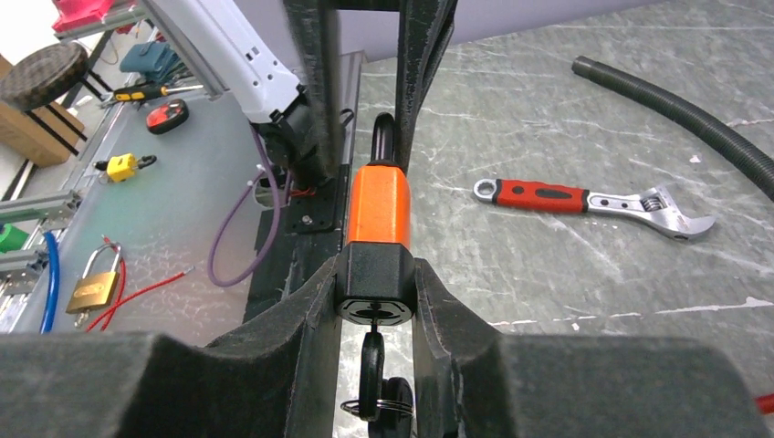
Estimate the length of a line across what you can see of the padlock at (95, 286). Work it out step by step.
Actual size ≈ 11.4 cm
Edges: (85, 311), (114, 242)
Apparent size = √((114 - 85)² + (311 - 242)²) = 75 px
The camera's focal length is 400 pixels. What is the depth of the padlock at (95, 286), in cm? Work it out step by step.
Distance = focal length × actual size / apparent size = 400 × 11.4 / 75 = 60.8 cm
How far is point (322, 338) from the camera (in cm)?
9.3
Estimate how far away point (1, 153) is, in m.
2.209
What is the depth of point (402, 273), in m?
0.108
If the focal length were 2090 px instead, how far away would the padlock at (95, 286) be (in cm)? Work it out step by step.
Distance = focal length × actual size / apparent size = 2090 × 11.4 / 75 = 317.7 cm
